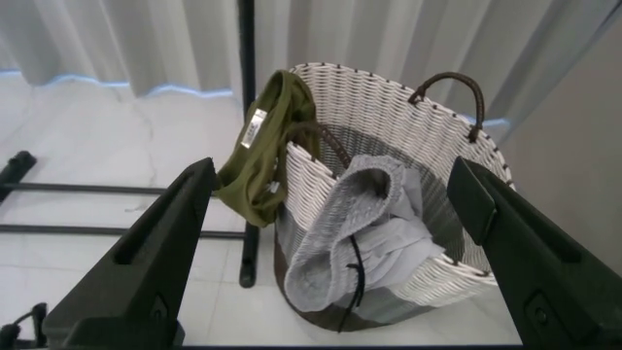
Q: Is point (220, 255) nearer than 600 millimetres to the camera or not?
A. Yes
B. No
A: B
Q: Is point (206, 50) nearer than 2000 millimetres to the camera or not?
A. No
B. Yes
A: B
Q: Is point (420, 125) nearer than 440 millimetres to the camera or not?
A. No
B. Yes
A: A
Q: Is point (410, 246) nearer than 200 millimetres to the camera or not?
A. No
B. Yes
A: A
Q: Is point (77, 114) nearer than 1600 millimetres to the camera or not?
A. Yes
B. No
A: A
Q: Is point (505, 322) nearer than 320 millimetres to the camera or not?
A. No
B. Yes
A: A
